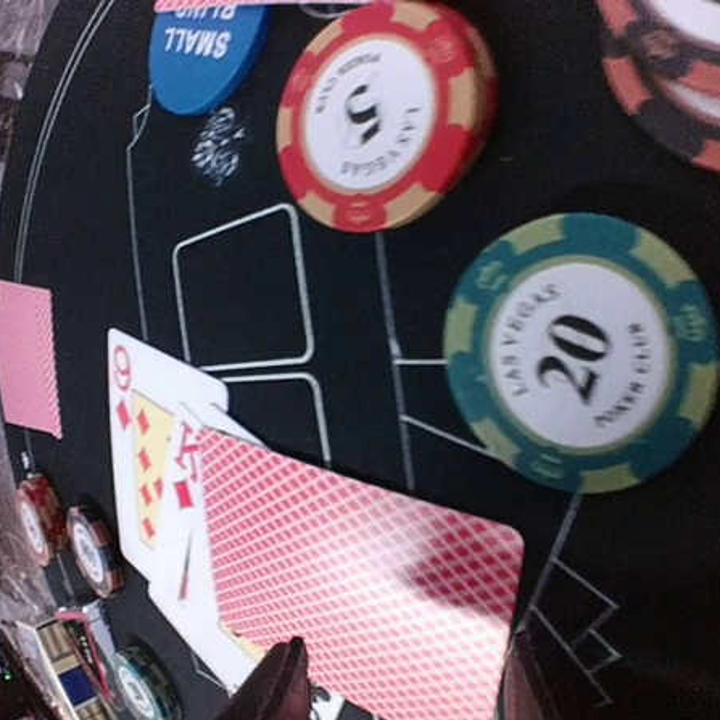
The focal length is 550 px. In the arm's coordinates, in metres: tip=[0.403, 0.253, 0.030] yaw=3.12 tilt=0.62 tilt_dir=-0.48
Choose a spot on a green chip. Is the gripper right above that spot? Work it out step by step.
Green chip: pixel (580, 337)
Where the gripper would land: (443, 634)
Error right in the picture ≈ 0.026 m
Error up in the picture ≈ 0.062 m
Picture right, in the arm's axes = (cos(yaw), sin(yaw)) = (cos(3.12), sin(3.12)) = (-1.000, 0.022)
Picture up, in the arm's axes = (-sin(yaw), cos(yaw)) = (-0.022, -1.000)
Move = error right × picture right + error up × picture up = 0.026 × (-1.000, 0.022) + 0.062 × (-0.022, -1.000) = (-0.027, -0.061) m
Target = tip + move = (0.403, 0.253) + (-0.027, -0.061) = (0.376, 0.192) m
Distance to move = √((-0.027)² + (-0.061)²) = 0.067 m
Lined up (within 0.02 m)? 0.067 ≥ 0.02, so no
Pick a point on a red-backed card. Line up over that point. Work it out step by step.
Red-backed card: pixel (395, 587)
Where the gripper would land: (443, 634)
Error right in the picture ≈ -0.011 m
Error up in the picture ≈ 0.009 m
Picture right, in the arm's axes = (cos(yaw), sin(yaw)) = (cos(3.12), sin(3.12)) = (-1.000, 0.022)
Picture up, in the arm's axes = (-sin(yaw), cos(yaw)) = (-0.022, -1.000)
Move = error right × picture right + error up × picture up = -0.011 × (-1.000, 0.022) + 0.009 × (-0.022, -1.000) = (0.011, -0.009) m
Target = tip + move = (0.403, 0.253) + (0.011, -0.009) = (0.414, 0.244) m
Distance to move = √(0.011² + (-0.009)²) = 0.014 m
Lined up already (within 0.02 m)? 0.014 < 0.02, so yes
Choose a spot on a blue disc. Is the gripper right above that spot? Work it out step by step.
Blue disc: pixel (205, 49)
Where the gripper would land: (443, 634)
Error right in the picture ≈ -0.061 m
Error up in the picture ≈ 0.128 m
Picture right, in the arm's axes = (cos(yaw), sin(yaw)) = (cos(3.12), sin(3.12)) = (-1.000, 0.022)
Picture up, in the arm's axes = (-sin(yaw), cos(yaw)) = (-0.022, -1.000)
Move = error right × picture right + error up × picture up = -0.061 × (-1.000, 0.022) + 0.128 × (-0.022, -1.000) = (0.058, -0.129) m
Target = tip + move = (0.403, 0.253) + (0.058, -0.129) = (0.461, 0.124) m
Distance to move = √(0.058² + (-0.129)²) = 0.141 m
Lined up (within 0.02 m)? 0.141 ≥ 0.02, so no
